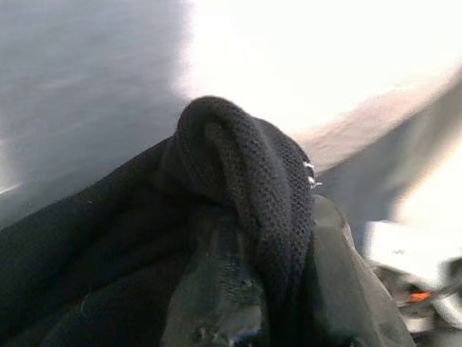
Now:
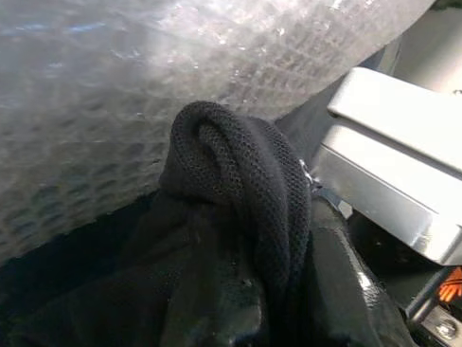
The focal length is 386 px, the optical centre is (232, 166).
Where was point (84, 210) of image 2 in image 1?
hidden
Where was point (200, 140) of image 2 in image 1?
on the gripper
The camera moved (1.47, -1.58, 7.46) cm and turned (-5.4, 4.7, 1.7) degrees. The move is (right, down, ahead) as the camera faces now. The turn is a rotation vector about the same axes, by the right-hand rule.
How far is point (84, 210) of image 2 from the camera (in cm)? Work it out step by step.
Match in image 1: hidden, so can't triangulate
Depth by eye ≈ 13.0 cm
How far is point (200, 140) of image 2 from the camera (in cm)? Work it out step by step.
Match in image 1: it moves with the camera, so can't triangulate
Depth by eye ≈ 8.2 cm
